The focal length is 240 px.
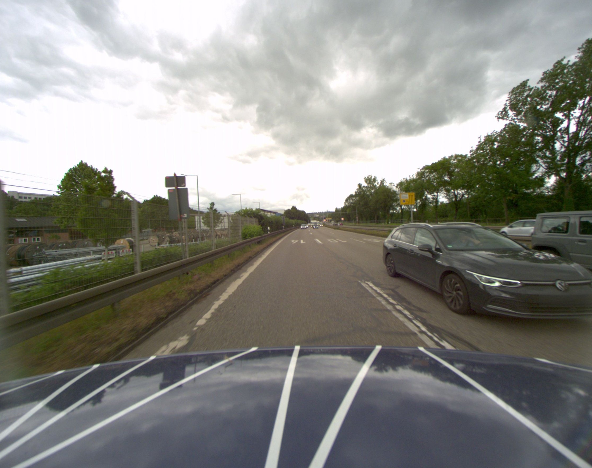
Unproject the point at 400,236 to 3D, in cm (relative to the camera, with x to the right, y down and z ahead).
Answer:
(272, 7, 623)

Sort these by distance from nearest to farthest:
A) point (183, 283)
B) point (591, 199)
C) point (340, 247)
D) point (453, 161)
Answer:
point (183, 283) < point (340, 247) < point (591, 199) < point (453, 161)

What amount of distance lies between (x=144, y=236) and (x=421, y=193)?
57.2 metres

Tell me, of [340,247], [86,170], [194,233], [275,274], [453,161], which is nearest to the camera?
[275,274]

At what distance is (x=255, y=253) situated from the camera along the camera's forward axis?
40.3 ft

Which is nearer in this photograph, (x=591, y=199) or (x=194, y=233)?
(x=194, y=233)

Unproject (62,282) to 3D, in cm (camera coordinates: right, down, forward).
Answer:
(-506, 105, 530)

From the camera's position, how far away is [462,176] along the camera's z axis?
38.4 metres

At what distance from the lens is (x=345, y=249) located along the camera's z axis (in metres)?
14.4

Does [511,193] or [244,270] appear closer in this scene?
[244,270]

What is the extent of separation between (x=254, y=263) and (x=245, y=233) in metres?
6.04

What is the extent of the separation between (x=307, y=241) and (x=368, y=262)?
11.1 m

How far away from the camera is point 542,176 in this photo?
31.0 m

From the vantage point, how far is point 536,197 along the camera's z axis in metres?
33.3

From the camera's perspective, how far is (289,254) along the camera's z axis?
41.7 feet

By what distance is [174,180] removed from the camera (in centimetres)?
686

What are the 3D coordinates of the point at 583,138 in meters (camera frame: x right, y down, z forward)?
(34.49, -11.47, 28.13)

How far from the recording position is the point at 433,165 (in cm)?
4870

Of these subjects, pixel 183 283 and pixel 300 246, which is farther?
pixel 300 246

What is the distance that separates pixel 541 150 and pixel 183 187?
39246 mm

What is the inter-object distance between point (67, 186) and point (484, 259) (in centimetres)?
6397

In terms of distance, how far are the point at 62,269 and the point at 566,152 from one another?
38.7m

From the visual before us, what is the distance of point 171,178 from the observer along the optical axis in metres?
6.77
